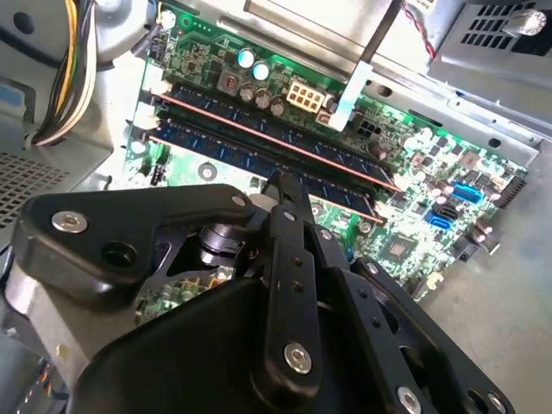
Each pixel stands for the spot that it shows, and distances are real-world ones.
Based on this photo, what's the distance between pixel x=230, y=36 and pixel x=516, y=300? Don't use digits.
Nine inches

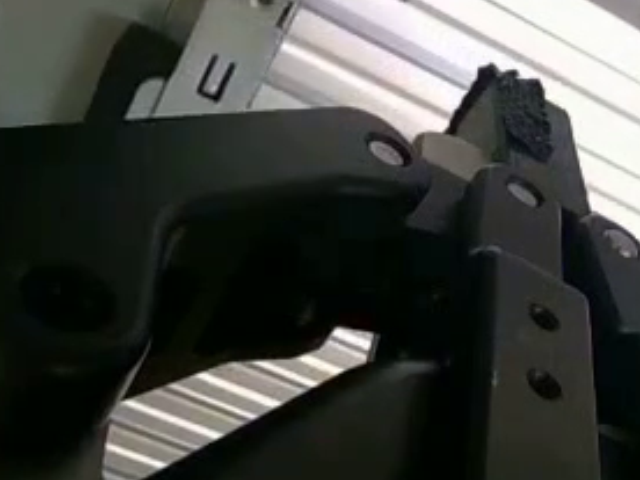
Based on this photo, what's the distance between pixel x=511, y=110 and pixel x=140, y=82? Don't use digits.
Four inches

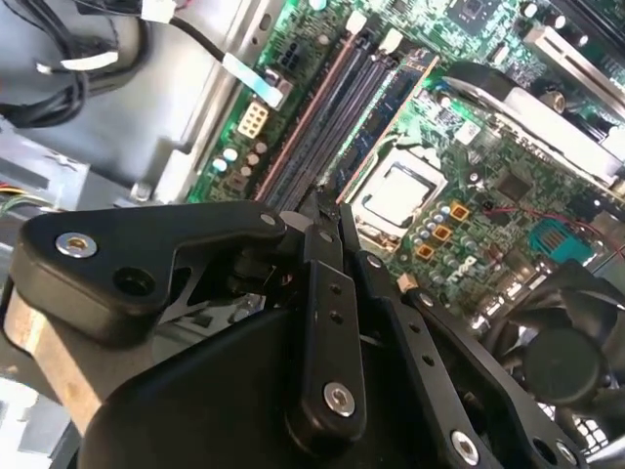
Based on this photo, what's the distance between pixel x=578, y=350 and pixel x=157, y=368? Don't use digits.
Nine inches

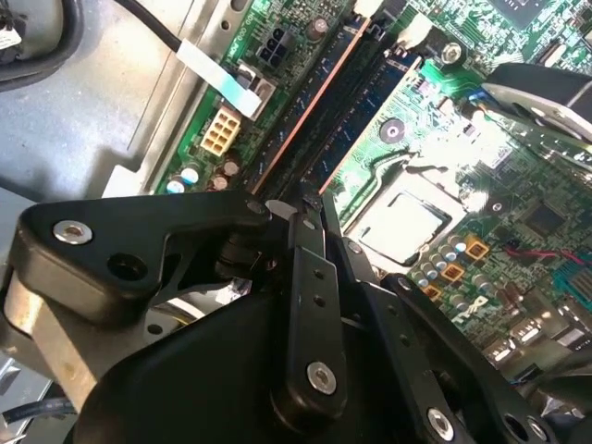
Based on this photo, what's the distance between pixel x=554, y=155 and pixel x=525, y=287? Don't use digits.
Four inches

